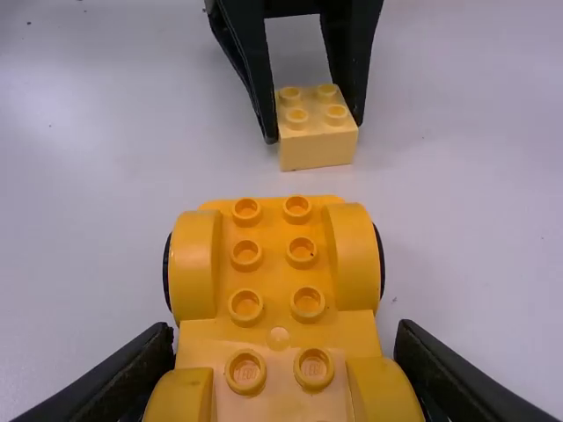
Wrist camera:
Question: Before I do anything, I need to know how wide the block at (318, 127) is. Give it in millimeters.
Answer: 31 mm

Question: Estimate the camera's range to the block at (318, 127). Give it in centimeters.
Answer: 14.0 cm

